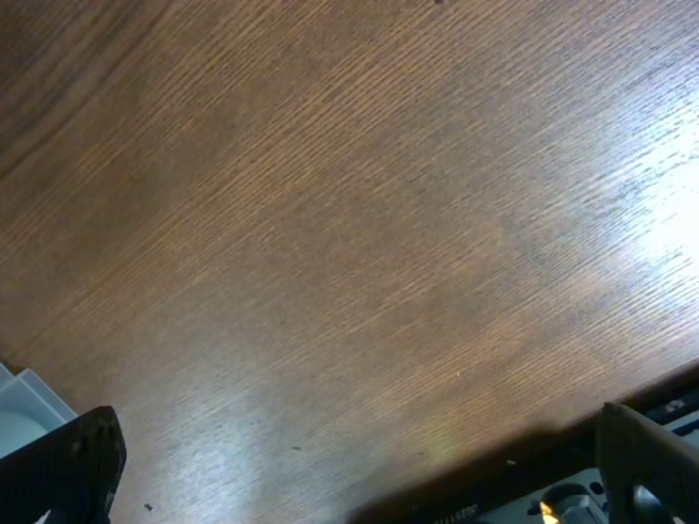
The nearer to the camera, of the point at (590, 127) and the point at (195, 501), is the point at (590, 127).
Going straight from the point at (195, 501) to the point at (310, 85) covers 0.297 m.
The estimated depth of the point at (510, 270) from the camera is 0.249 m.
